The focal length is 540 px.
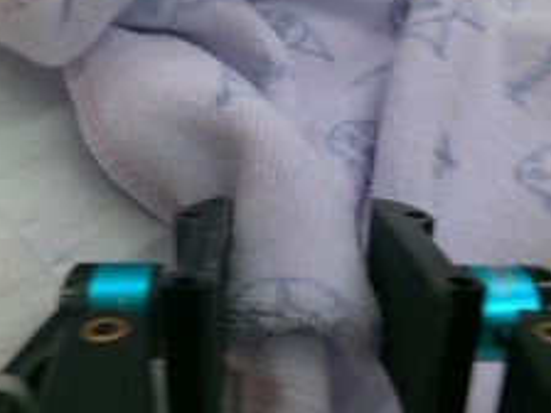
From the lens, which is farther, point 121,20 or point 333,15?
point 333,15

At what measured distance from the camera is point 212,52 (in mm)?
129

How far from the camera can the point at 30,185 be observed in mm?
113

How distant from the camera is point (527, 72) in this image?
156 millimetres

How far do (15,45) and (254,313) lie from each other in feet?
0.25

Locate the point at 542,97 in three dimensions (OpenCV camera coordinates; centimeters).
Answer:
(7.3, -3.0, 15.1)

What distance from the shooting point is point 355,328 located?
0.09 meters

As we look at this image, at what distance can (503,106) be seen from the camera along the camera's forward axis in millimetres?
145

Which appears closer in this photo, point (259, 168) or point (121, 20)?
point (259, 168)

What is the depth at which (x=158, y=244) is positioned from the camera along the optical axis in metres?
0.11

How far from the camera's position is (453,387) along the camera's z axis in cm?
7.4

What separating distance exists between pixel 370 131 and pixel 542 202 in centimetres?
4.2

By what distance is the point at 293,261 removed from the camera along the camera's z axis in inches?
3.49

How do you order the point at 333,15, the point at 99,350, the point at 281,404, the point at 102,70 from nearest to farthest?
1. the point at 99,350
2. the point at 281,404
3. the point at 102,70
4. the point at 333,15

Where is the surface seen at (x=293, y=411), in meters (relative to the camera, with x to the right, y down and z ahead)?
(0.003, 0.033, 0.084)

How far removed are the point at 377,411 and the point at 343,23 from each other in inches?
4.57

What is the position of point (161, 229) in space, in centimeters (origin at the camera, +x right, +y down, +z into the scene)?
(-2.2, 0.5, 10.2)

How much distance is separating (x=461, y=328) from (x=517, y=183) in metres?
0.07

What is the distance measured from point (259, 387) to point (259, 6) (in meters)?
0.11

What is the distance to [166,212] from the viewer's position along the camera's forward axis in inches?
3.91

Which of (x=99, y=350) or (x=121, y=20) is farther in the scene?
(x=121, y=20)

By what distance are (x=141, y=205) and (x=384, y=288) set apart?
50 millimetres

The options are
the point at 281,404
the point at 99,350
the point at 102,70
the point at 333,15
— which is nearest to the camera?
the point at 99,350
